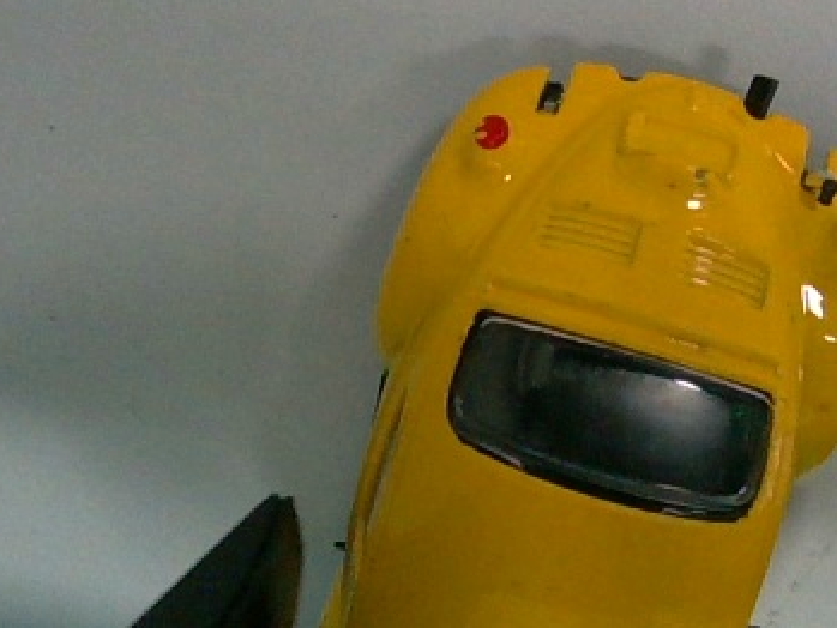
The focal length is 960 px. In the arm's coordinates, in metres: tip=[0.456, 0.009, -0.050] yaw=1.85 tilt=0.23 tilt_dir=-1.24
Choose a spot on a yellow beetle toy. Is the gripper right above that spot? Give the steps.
Yellow beetle toy: at (600, 480)
Spot straight below the gripper: (574, 502)
Error right in the image ≈ 0.004 m
Error up in the image ≈ 0.017 m
Image right, in the arm's axes = (cos(yaw), sin(yaw)) = (cos(1.85), sin(1.85)) = (-0.276, 0.961)
Image up, in the arm's axes = (-sin(yaw), cos(yaw)) = (-0.961, -0.276)
Move = error right * image right + error up * image up = 0.004 * (-0.276, 0.961) + 0.017 * (-0.961, -0.276) = (-0.017, -0.001) m
Goal = tip + move = (0.456, 0.009) + (-0.017, -0.001) = (0.439, 0.008) m
Length of the move = sqrt((-0.017)^2 + (-0.001)^2) = 0.017 m
Lined up (within 0.02 m)? 0.017 < 0.02, so yes
